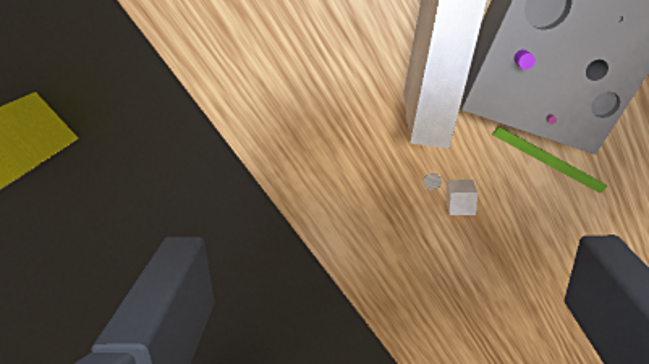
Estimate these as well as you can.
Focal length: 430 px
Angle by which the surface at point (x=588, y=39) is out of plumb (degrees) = 90
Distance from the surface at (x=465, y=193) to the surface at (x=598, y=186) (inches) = 6.8
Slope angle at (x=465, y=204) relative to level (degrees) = 0
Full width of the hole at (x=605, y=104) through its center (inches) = 1.1
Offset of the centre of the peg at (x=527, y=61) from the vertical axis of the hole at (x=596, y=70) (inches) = 2.9
